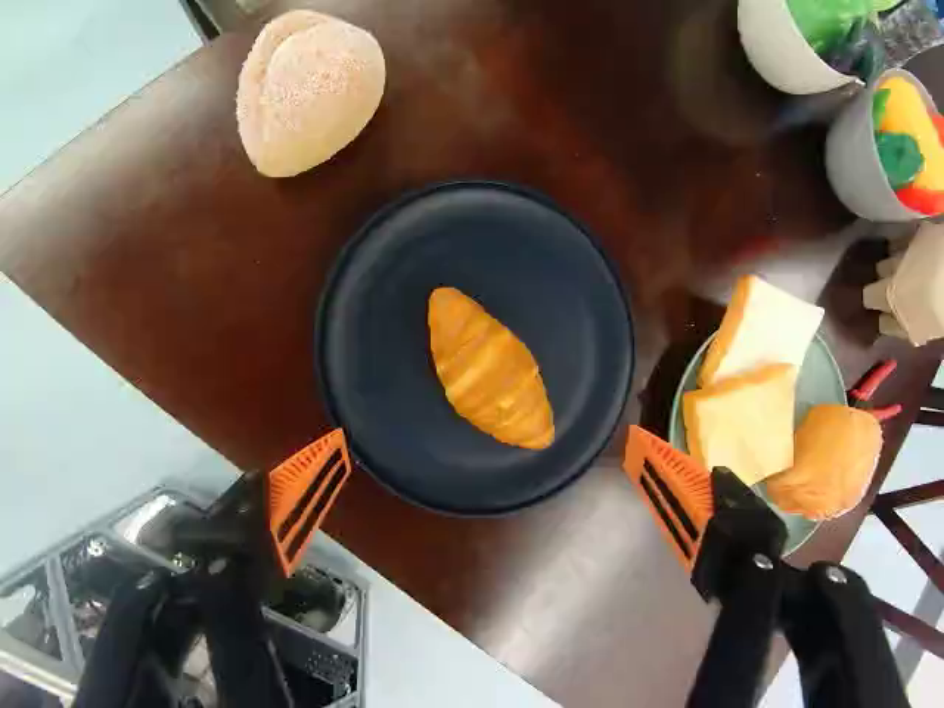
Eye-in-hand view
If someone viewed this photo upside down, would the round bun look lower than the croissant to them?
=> yes
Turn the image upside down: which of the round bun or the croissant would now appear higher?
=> the croissant
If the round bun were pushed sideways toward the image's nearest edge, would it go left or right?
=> left
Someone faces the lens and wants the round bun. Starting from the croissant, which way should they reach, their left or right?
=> right
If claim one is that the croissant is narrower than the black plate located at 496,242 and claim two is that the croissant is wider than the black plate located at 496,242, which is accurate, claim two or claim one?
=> claim one
